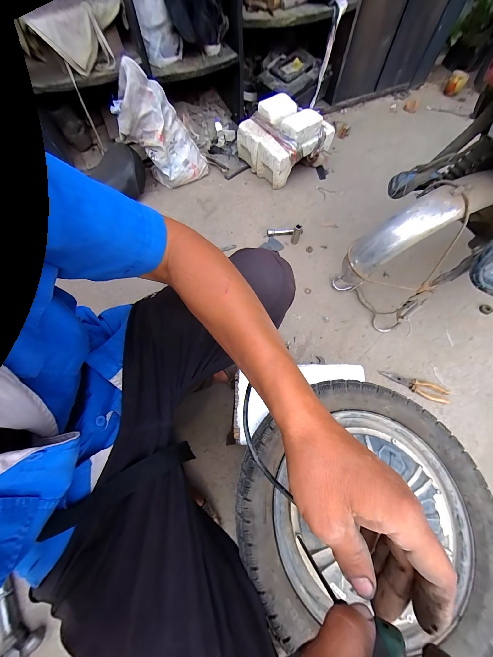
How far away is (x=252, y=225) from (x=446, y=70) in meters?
1.61

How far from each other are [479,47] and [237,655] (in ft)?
7.68

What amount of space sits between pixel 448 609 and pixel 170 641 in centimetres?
26.4

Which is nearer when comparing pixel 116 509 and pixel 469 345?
pixel 116 509

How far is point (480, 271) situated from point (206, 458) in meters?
0.72

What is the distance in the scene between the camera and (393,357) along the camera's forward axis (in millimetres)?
711

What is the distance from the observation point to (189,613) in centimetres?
25.3

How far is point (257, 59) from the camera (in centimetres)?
117.3

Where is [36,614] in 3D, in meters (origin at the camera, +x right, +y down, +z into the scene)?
(-0.434, 0.591, 0.481)

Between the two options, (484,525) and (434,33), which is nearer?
(484,525)

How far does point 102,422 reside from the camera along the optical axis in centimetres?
31.9

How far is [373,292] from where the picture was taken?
0.80m

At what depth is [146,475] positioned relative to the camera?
13.35 inches

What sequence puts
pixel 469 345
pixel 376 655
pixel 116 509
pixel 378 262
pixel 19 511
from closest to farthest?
pixel 376 655 → pixel 19 511 → pixel 116 509 → pixel 378 262 → pixel 469 345

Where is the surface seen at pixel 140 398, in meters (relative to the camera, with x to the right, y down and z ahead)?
(-0.168, 0.111, 0.368)

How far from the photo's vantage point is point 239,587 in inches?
11.32

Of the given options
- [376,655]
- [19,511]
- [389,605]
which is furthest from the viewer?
[19,511]

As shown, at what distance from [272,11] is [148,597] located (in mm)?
1769

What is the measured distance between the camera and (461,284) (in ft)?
2.58

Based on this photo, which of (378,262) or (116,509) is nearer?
(116,509)

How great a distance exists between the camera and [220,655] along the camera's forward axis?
23.5cm

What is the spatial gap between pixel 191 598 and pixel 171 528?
0.07 metres

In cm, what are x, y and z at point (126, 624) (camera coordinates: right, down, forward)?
(-12.6, 31.1, 24.4)
